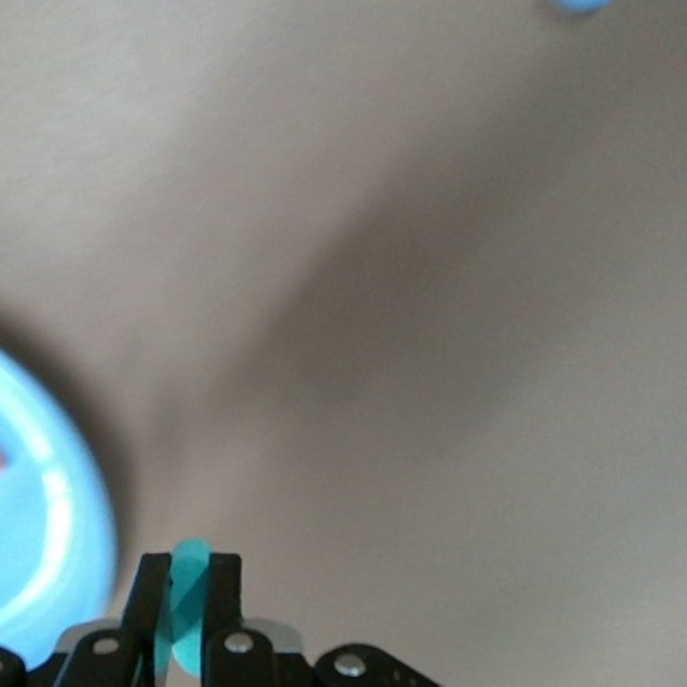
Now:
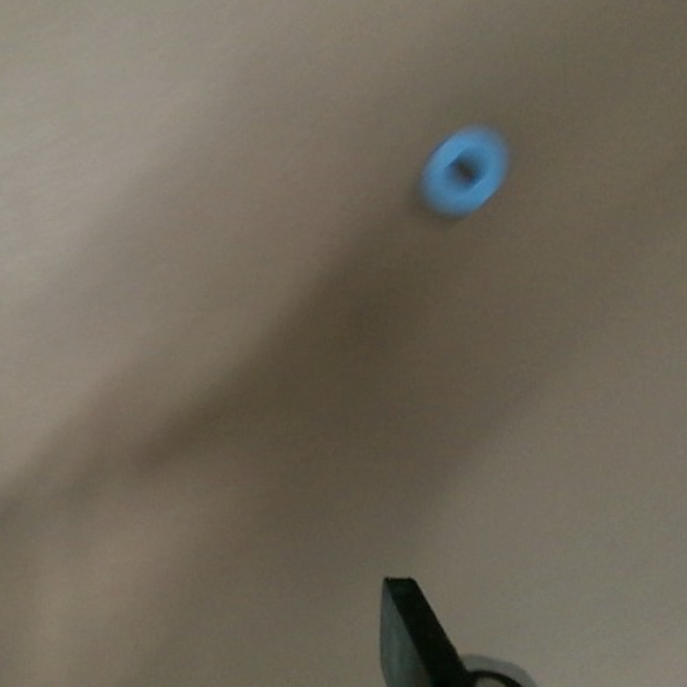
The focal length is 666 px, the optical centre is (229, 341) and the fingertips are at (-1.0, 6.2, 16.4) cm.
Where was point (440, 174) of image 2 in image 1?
out of view
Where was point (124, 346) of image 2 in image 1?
[252, 182]
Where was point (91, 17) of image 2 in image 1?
out of view
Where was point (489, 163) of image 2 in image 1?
out of view
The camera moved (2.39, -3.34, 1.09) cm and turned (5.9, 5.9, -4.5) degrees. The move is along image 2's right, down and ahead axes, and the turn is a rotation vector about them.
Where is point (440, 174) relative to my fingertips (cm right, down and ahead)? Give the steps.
Same point in image 1: out of view, so can't triangulate
Depth ≈ 22.0 cm
Right of the camera = (x - centre x) × depth / focal length = (440 - 229) × 22.0 / 666 = 7.0 cm
Down from the camera = (y - centre y) × depth / focal length = (174 - 341) × 22.0 / 666 = -5.5 cm
Offset = (right, down, depth) - fingertips = (7.0, -5.5, 22.0) - (-1.0, 6.2, 16.4) = (8.0, -11.7, 5.6) cm
Between the fingers? no
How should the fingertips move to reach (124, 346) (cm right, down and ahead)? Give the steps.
Same point in image 1: (252, 182)
Lens distortion: small
Without the rotation = (252, 182) rotated by (-5.9, -5.9, 4.5) degrees = (193, 252)
Disparity in y = 252 - 346 = -94 px
Pixels from centre = 252 - 341 = -89 px
Depth = (focal length × move down - pixels from centre × move ahead) / disparity = (666 × (-3.34) - (-89) × 1.09) / (-94) = (-2224.44 - (-97.01)) / (-94) = -2127.43 / (-94) = 22.6 cm
Right of the camera = (x - centre x) × depth / focal length = (124 - 229) × 22.6 / 666 = -3.6 cm
Down from the camera = (y - centre y) × depth / focal length = (346 - 341) × 22.6 / 666 = 0.2 cm
Offset = (right, down, depth) - fingertips = (-3.6, 0.2, 22.6) - (-1.0, 6.2, 16.4) = (-2.6, -6.0, 6.2) cm
Between the fingers? no
